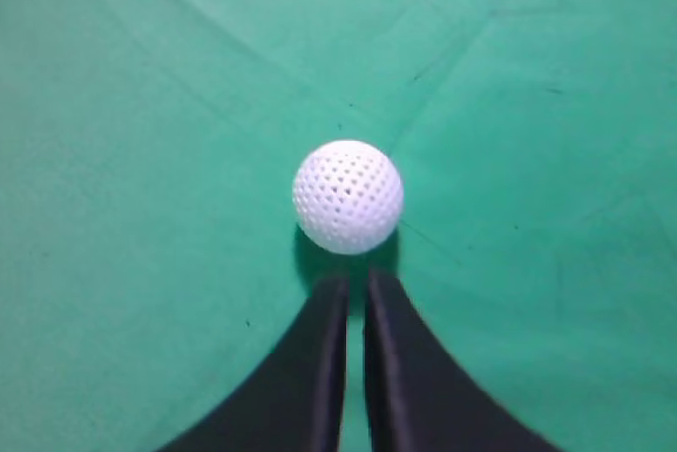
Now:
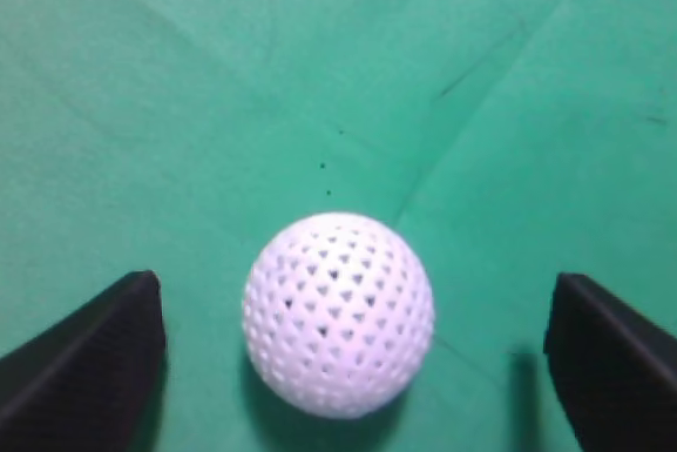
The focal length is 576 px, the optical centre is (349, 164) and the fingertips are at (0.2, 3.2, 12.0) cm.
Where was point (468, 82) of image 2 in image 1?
[431, 72]
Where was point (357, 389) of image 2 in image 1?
[359, 232]
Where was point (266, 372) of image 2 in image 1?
[307, 222]
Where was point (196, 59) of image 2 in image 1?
[262, 65]
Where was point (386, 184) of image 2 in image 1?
[381, 136]
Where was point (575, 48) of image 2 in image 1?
[499, 49]
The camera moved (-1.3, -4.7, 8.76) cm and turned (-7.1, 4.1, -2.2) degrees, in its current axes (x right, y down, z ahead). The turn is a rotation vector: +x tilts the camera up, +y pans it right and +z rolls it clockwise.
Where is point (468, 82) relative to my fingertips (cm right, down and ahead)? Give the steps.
Same point in image 1: (431, 72)
Lens distortion: small
Without the rotation = (431, 72) rotated by (7.1, -4.1, 2.2) degrees = (396, 0)
Parallax in y = 0 - 82 = -82 px
Pixels from centre = 0 - 164 = -164 px
Depth = (focal length × move down - pixels from centre × move ahead) / parallax = (576 × (-4.7) - (-164) × 8.76) / (-82) = (-2707.2 - (-1436.64)) / (-82) = -1270.56 / (-82) = 15.5 cm
Right of the camera = (x - centre x) × depth / focal length = (468 - 349) × 15.5 / 576 = 3.2 cm
Down from the camera = (y - centre y) × depth / focal length = (82 - 164) × 15.5 / 576 = -2.2 cm
Offset = (right, down, depth) - fingertips = (3.2, -2.2, 15.5) - (0.2, 3.2, 12.0) = (3.0, -5.4, 3.5) cm
Between the fingers? no
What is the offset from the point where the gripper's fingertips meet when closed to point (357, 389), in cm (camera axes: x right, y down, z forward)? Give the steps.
Same point in image 1: (359, 232)
Lens distortion: small
Without the rotation = (359, 232) rotated by (7.1, -4.1, 2.2) degrees = (317, 160)
Parallax in y = 160 - 389 = -229 px
Pixels from centre = 160 - 164 = -4 px
Depth = (focal length × move down - pixels from centre × move ahead) / parallax = (576 × (-4.7) - (-4) × 8.76) / (-229) = (-2707.2 - (-35.04)) / (-229) = -2672.16 / (-229) = 11.7 cm
Right of the camera = (x - centre x) × depth / focal length = (357 - 349) × 11.7 / 576 = 0.2 cm
Down from the camera = (y - centre y) × depth / focal length = (389 - 164) × 11.7 / 576 = 4.6 cm
Offset = (right, down, depth) - fingertips = (0.2, 4.6, 11.7) - (0.2, 3.2, 12.0) = (0.0, 1.4, -0.3) cm
Between the fingers? maybe
